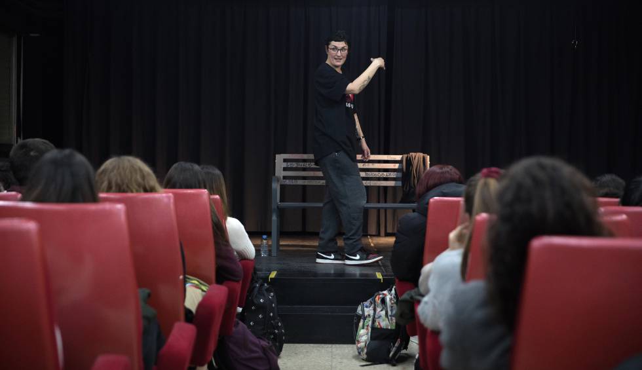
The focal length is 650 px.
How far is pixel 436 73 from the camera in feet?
21.9

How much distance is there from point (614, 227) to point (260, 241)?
16.2 feet

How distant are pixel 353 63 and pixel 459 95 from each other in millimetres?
1139

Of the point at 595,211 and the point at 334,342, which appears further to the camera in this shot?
the point at 334,342

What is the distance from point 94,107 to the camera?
670 centimetres

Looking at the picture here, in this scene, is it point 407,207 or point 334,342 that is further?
point 407,207

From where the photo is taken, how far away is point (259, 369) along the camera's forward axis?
270 centimetres

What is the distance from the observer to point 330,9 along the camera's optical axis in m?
6.63

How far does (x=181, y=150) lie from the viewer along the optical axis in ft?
21.9

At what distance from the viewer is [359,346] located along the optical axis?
10.4ft

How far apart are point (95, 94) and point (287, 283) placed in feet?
12.8

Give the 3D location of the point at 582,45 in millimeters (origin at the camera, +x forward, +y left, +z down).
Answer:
(6637, -2680, -1433)

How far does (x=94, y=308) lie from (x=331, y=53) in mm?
3151

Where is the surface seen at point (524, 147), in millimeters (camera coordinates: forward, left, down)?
(6656, -2094, -384)

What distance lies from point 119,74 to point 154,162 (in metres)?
0.98

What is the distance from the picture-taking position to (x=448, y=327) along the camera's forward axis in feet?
3.71

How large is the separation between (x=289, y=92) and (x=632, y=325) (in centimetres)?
584

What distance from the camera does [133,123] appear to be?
6691 millimetres

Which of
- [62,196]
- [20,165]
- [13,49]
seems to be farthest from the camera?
[13,49]

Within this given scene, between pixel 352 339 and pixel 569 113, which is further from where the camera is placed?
pixel 569 113

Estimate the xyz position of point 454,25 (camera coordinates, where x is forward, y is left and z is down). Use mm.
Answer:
(6633, -1368, -1640)

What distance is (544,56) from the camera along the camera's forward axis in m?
6.66

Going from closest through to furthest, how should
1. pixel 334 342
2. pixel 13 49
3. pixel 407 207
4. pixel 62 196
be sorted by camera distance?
pixel 62 196, pixel 334 342, pixel 407 207, pixel 13 49
